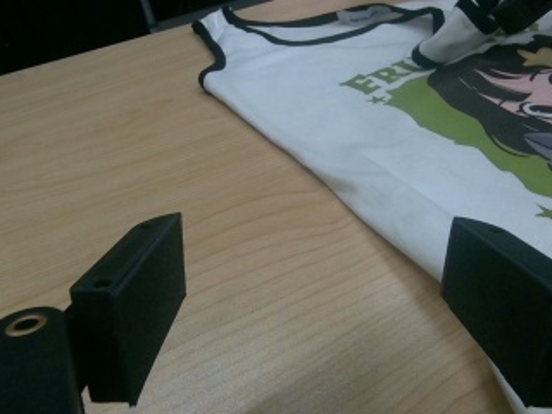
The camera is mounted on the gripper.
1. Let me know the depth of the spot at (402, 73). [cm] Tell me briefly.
That's 27 cm.
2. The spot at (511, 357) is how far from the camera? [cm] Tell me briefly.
The camera is 7 cm from the spot at (511, 357).
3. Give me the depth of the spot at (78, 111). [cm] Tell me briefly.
It's roughly 30 cm from the lens.
